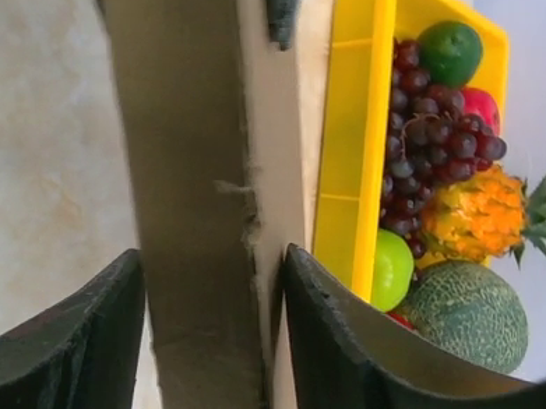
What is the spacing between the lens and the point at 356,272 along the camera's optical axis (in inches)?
16.67

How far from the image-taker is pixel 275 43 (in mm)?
126

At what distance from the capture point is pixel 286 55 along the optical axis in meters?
0.147

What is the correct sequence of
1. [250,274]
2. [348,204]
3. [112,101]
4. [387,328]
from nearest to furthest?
[387,328] < [250,274] < [112,101] < [348,204]

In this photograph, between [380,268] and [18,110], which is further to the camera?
[380,268]

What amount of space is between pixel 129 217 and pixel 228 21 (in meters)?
0.242

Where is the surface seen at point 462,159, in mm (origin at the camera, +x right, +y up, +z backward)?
(147, 35, -438)

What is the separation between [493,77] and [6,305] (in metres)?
0.521

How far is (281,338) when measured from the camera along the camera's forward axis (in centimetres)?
10.4

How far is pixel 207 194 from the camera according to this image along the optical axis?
0.118 meters

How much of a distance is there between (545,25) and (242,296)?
62.1 cm

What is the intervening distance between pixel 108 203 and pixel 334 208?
0.197m

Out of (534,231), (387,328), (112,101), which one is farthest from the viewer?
(534,231)

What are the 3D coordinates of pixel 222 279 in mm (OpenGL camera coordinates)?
(-11, -17, -124)

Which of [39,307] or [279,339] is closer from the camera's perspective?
[279,339]

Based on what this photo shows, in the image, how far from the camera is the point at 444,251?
527mm

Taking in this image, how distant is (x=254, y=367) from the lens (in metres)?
0.129

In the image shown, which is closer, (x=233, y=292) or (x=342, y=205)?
(x=233, y=292)

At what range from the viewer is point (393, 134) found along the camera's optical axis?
467 millimetres

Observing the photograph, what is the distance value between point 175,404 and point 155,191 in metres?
0.056

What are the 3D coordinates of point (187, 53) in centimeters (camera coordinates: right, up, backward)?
(-1.7, 3.1, -10.9)

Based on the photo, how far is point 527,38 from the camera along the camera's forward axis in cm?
63.0

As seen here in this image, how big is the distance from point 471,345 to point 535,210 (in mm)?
163
